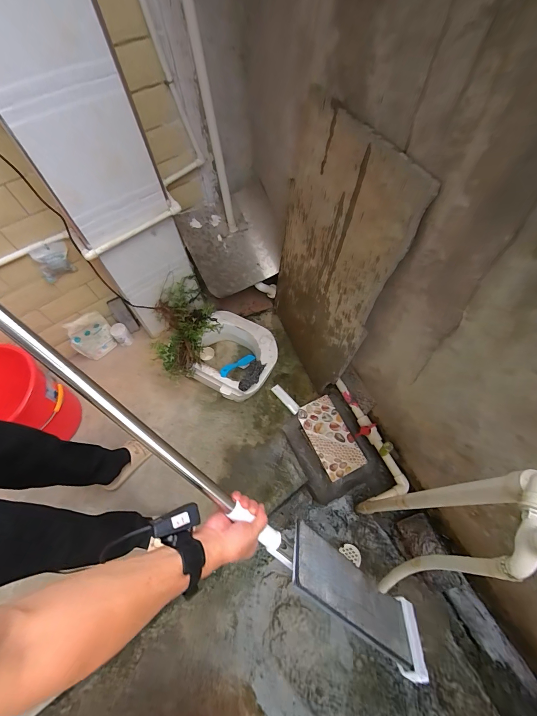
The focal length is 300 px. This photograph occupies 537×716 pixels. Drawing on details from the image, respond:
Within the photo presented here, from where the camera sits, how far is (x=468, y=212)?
19.87 inches

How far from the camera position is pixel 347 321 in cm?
90.6

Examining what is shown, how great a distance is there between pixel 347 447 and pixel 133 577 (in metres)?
0.941

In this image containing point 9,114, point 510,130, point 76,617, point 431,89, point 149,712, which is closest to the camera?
point 76,617

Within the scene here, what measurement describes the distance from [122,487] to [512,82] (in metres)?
1.398

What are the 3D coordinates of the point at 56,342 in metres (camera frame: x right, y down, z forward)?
(-0.919, -0.067, 1.283)

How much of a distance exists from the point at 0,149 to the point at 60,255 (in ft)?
1.116

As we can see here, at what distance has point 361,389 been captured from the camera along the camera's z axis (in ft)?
3.788

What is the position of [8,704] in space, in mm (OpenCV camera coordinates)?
(-199, 264, 226)

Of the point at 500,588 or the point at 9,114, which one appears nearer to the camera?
the point at 9,114

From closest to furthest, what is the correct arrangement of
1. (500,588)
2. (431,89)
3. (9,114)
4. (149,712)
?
(431,89)
(9,114)
(500,588)
(149,712)

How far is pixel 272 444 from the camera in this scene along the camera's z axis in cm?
118.5

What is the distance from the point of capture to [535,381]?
0.515 m

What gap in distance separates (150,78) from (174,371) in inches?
36.69

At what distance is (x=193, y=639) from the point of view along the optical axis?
96.7 centimetres

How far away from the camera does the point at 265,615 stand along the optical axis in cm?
98.7

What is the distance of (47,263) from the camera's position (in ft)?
3.469

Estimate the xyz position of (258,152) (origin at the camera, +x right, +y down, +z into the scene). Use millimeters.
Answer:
(-38, -823, 1183)

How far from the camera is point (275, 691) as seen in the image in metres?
0.905

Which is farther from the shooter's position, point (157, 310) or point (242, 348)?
point (242, 348)

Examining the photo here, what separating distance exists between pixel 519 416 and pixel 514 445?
0.282 feet

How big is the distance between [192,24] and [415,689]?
6.521 ft

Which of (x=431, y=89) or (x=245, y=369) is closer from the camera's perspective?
(x=431, y=89)
